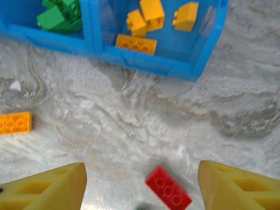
Q: What lateral correction lines the TCP up with the loose red brick at [168, 192]? [inches]
A: For the loose red brick at [168, 192]: 1.5 inches to the right.
Q: Check the wrist cam and decide if the hand goes up or down to aim at the loose red brick at [168, 192].
A: Down.
Q: If the end effector travels 8.7 inches straight along where it's pointed, does it stop short of the loose red brick at [168, 192]?
A: no
